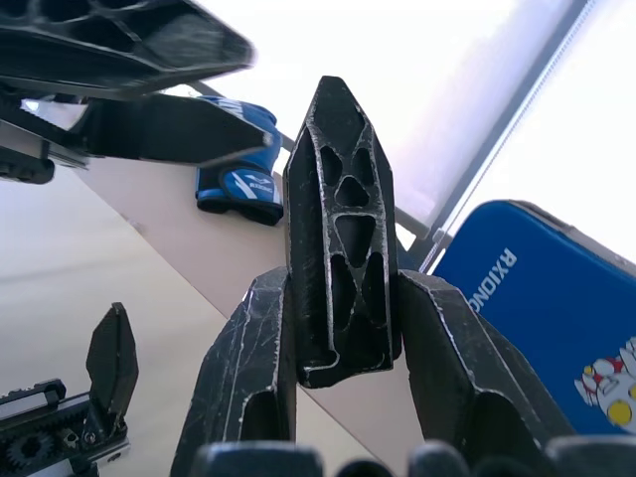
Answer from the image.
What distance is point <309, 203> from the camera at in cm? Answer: 9.3 cm
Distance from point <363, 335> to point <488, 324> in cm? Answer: 2.8 cm
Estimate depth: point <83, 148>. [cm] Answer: 14.2 cm
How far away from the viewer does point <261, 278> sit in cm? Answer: 8.6 cm
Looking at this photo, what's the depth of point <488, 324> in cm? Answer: 6.9 cm
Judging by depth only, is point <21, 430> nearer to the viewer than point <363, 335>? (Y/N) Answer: N
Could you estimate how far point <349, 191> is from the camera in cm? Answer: 9.5 cm
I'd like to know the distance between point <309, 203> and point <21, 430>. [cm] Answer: 16.7 cm
